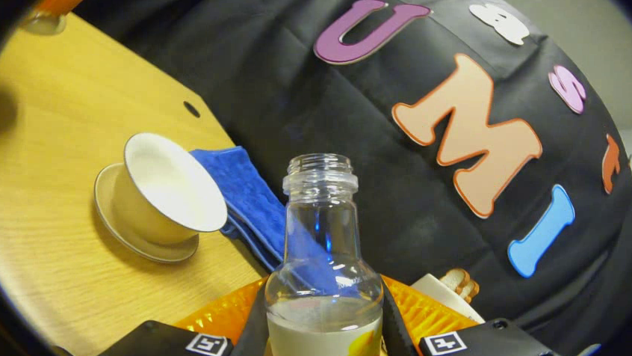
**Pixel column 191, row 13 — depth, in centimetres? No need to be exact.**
44 cm.

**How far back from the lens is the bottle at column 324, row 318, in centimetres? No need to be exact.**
9 cm.

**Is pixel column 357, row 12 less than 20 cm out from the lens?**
No.

